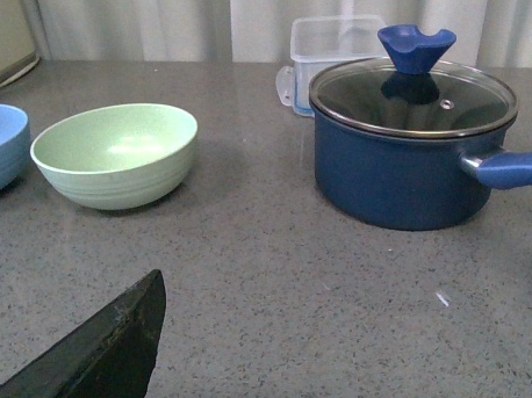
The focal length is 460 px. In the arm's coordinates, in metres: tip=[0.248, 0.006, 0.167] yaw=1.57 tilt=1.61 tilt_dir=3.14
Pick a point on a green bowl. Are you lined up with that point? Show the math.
Green bowl: at (112, 157)
Where the gripper would land if it went straight down: below the picture
Error right in the picture: about -0.195 m
Error up in the picture: about 0.310 m
Picture right, in the arm's axes = (cos(yaw), sin(yaw)) = (cos(1.57), sin(1.57)) = (0.001, 1.000)
Picture up, in the arm's axes = (-sin(yaw), cos(yaw)) = (-1.000, 0.001)
Move = error right * picture right + error up * picture up = -0.195 * (0.001, 1.000) + 0.310 * (-1.000, 0.001) = (-0.310, -0.195) m
Goal = tip + move = (0.248, 0.006) + (-0.310, -0.195) = (-0.062, -0.189) m
Distance to move = sqrt((-0.310)^2 + (-0.195)^2) = 0.366 m
Lined up (within 0.02 m)? 0.366 >= 0.02, so no
